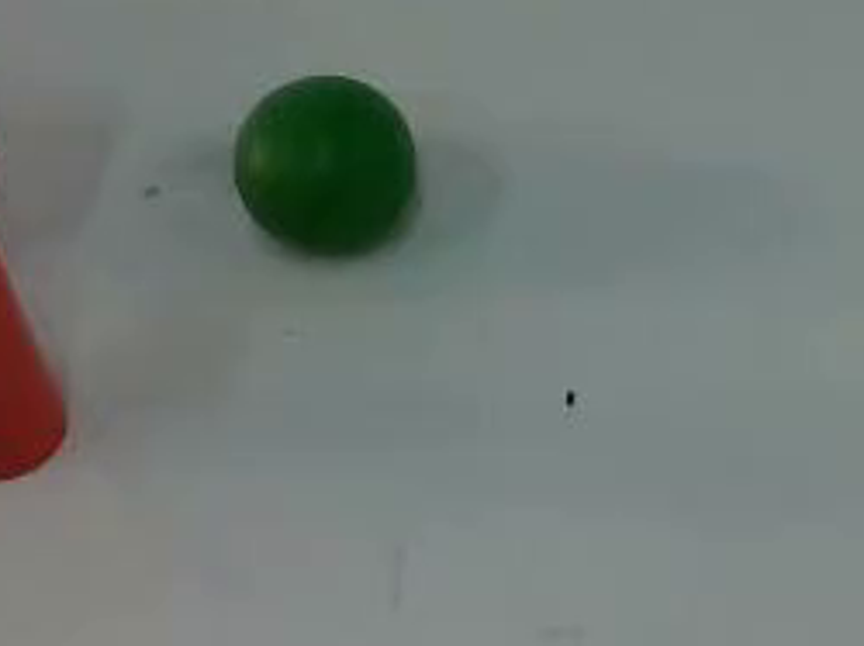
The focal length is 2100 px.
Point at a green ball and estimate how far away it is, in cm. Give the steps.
Location: (319, 150)
Edge pixels: (236, 165), (412, 165)
Apparent size = 412 - 236 = 176 px
Actual size ≈ 4.2 cm
Distance from the camera = focal length * actual size / apparent size = 2100 * 4.2 / 176 = 50.1 cm
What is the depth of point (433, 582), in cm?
46.4
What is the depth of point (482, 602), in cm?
46.0
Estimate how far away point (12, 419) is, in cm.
47.4
